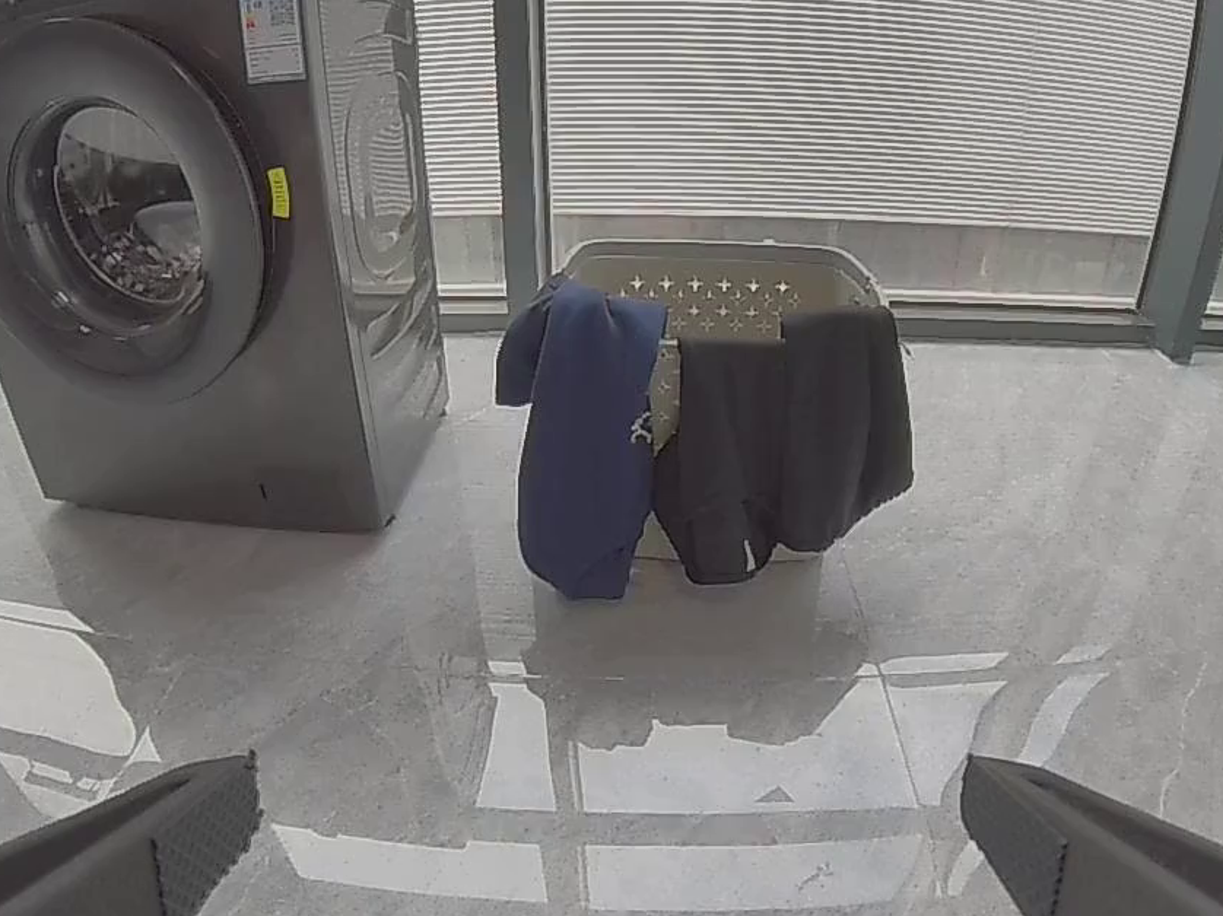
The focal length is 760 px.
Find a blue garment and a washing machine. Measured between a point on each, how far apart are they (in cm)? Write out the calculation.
Blue garment: at (583, 350), depth ~ 77.5 cm
Washing machine: at (165, 78), depth ~ 68.3 cm
Offset across the image ~ 50.8 cm
Depth offset = 77.5 - 68.3 = 9.2 cm
Distance = sqrt(offset across the image**2 + depth offset**2) = sqrt(50.8**2 + 9.2**2) = 51.6 cm
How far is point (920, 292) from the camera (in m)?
1.627
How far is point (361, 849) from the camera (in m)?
0.605
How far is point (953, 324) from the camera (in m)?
1.566
